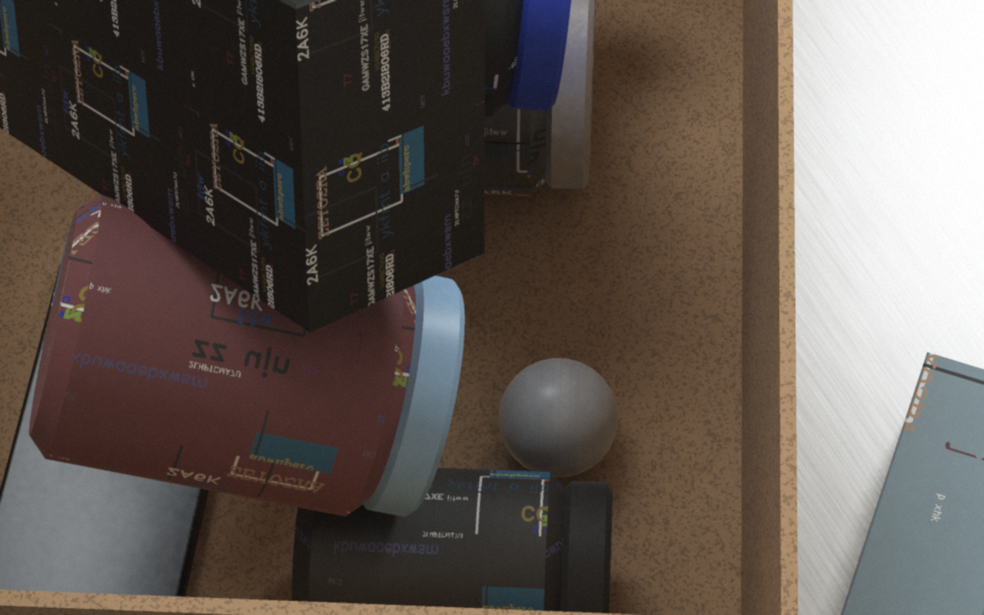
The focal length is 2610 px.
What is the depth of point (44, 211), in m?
0.939
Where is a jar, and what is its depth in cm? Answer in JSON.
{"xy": [240, 378], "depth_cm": 74.0}
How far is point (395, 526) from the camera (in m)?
0.801
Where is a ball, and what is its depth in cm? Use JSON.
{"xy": [558, 417], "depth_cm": 85.1}
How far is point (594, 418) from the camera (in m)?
0.854
